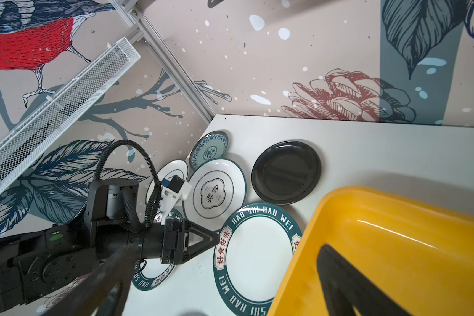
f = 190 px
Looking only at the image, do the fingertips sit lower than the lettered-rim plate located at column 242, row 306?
No.
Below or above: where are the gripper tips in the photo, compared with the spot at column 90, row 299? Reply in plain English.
The gripper tips appear above the spot at column 90, row 299 in the photo.
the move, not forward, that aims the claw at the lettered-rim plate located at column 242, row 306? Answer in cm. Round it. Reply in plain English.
In its own frame, the gripper should go toward the lettered-rim plate located at column 242, row 306 by 3 centimetres right and 28 centimetres down.
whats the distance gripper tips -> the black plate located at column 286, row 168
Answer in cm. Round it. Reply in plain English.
Right now, the black plate located at column 286, row 168 is 36 centimetres from the gripper tips.
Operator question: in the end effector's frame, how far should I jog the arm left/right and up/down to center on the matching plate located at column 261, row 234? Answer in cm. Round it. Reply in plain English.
The in-plane displacement from the gripper axis to the matching plate located at column 261, row 234 amounts to 7 centimetres right and 22 centimetres down.
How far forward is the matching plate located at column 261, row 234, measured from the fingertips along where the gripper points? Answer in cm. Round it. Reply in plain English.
In the pointing direction, the distance still to close between the jaws and the matching plate located at column 261, row 234 is 20 centimetres.
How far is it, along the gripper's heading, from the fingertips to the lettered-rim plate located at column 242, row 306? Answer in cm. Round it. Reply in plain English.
Depth-wise, along the approach, the lettered-rim plate located at column 242, row 306 lies in front of the fingers by 11 centimetres.
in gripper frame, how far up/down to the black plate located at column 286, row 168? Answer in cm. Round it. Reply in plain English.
The up/down move of the end effector in its own frame that lines it up with the black plate located at column 286, row 168 is 14 centimetres down.
